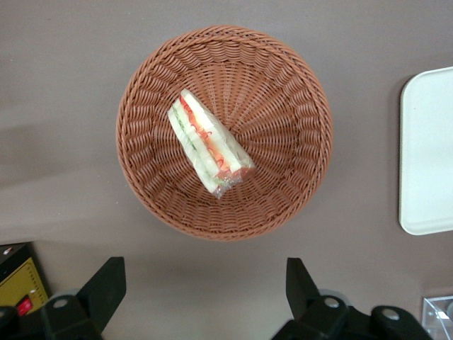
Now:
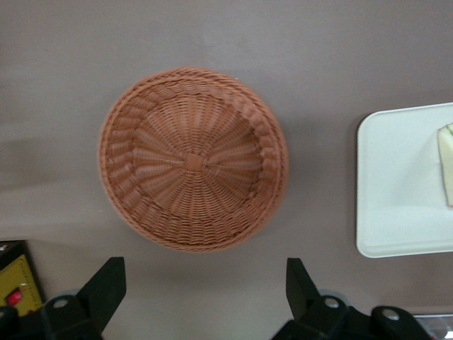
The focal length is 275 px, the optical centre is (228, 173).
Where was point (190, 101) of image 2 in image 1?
[218, 70]
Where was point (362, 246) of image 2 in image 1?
[405, 223]
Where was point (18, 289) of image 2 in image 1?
[27, 297]
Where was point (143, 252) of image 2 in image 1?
[165, 246]
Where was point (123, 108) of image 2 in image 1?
[144, 78]
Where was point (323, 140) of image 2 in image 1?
[363, 108]
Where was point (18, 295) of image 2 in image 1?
[27, 303]
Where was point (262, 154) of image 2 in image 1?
[298, 126]
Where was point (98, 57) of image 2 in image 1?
[109, 25]
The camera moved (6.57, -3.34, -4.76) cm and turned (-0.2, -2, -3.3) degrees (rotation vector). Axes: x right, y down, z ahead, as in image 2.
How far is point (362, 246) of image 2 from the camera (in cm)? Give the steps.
Match in image 1: (405, 223)
Lens distortion: small
Corrected for the turn = (405, 223) rotated by (0.2, 2, 3.3) degrees = (416, 234)
Parallax in x = 416 - 362 = 54 px
Pixels from centre = 416 - 228 = 188 px
Depth = (focal length * move right - pixels from centre * move ahead) / parallax = (275 * 6.57 - 188 * (-4.76)) / 54 = (1806.75 - (-894.88)) / 54 = 2701.63 / 54 = 50.0 cm
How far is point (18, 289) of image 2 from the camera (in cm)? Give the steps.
Match in image 1: (27, 297)
Lens distortion: small
Corrected for the turn = (27, 297) rotated by (0.2, 2, 3.3) degrees = (35, 282)
Parallax in x = 35 - 18 = 17 px
Pixels from centre = 35 - 228 = -193 px
Depth = (focal length * move right - pixels from centre * move ahead) / parallax = (275 * 6.57 - (-193) * (-4.76)) / 17 = (1806.75 - 918.68) / 17 = 888.07 / 17 = 52.2 cm
